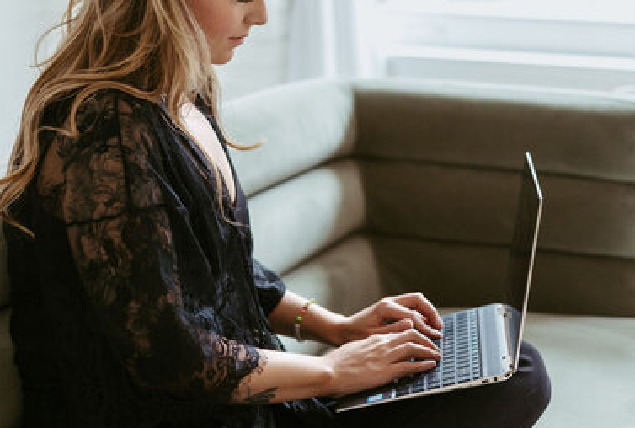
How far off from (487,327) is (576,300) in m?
0.70

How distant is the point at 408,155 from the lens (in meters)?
2.63

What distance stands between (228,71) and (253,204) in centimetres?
171

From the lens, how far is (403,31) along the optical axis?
4010 millimetres

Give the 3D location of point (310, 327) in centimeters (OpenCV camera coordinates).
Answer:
(-1, 17, 194)

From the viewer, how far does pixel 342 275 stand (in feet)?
8.15

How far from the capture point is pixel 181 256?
1.57m

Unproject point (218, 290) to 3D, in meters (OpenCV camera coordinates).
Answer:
(-0.12, 0.09, 1.64)

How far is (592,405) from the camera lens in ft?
6.90

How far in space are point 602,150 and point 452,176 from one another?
0.99 ft

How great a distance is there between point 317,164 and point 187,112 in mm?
761

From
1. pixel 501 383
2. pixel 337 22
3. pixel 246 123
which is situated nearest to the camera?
pixel 501 383

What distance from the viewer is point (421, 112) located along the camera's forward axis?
261 centimetres

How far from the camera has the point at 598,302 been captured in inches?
99.3

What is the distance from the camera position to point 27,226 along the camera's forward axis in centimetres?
156

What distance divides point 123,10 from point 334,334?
0.60 metres

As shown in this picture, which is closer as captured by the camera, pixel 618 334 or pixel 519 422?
pixel 519 422

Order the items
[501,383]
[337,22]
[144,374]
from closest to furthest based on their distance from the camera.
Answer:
1. [144,374]
2. [501,383]
3. [337,22]

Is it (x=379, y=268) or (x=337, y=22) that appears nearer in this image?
(x=379, y=268)

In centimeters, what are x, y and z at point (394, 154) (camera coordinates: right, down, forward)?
(16, -12, 264)

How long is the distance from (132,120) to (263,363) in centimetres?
33

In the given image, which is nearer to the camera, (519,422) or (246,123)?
(519,422)

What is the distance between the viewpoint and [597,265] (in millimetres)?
2518
